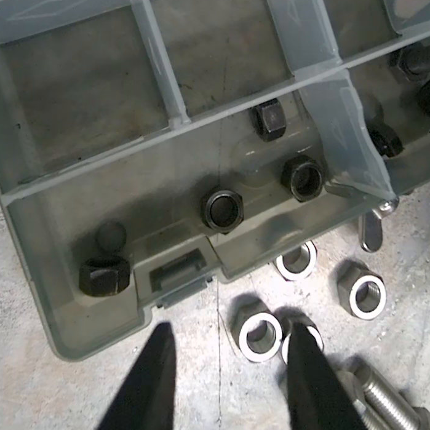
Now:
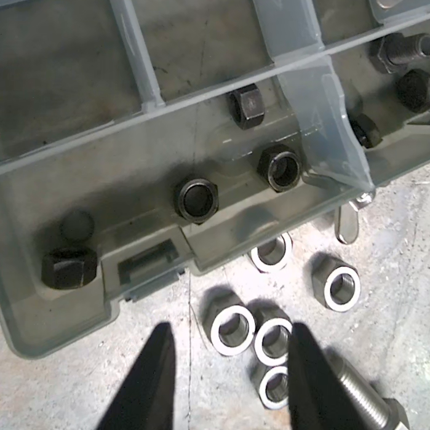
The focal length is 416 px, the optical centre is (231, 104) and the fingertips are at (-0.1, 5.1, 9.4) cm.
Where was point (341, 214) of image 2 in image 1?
[363, 223]
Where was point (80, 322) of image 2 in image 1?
[115, 327]
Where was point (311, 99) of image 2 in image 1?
[331, 111]
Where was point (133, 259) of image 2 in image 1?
[163, 267]
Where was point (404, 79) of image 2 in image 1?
[425, 87]
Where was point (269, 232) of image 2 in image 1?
[293, 240]
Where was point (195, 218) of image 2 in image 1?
[221, 228]
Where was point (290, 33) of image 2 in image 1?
[308, 48]
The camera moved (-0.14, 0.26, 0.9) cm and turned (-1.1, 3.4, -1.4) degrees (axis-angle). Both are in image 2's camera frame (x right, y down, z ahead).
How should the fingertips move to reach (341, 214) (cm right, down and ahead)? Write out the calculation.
Same point in image 1: (363, 223)
Lens distortion: small
With the camera's turn undone = (363, 223) rotated by (1.1, -3.4, 1.4) degrees = (333, 215)
Shift in x = 333 - 341 = -8 px, too small to triangulate
Depth ~ 23.0 cm
Right of the camera ~ 6.1 cm
Down from the camera ~ 5.7 cm
From the fingertips = (right, down, depth) - fingertips = (6.1, 5.7, 23.0) - (-0.1, 5.1, 9.4) = (6.2, 0.6, 13.6) cm
Would the fingertips close on that exact spot? no
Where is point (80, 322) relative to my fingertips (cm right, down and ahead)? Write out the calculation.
Same point in image 1: (115, 327)
Lens distortion: small
With the camera's turn undone = (115, 327) rotated by (1.1, -3.4, 1.4) degrees = (84, 318)
Shift in x = 84 - 80 = 4 px, too small to triangulate
Depth ~ 16.1 cm
Right of the camera ~ -5.8 cm
Down from the camera ~ 7.8 cm
From the fingertips = (right, down, depth) - fingertips = (-5.8, 7.8, 16.1) - (-0.1, 5.1, 9.4) = (-5.7, 2.7, 6.7) cm
Would the fingertips close on that exact spot? no
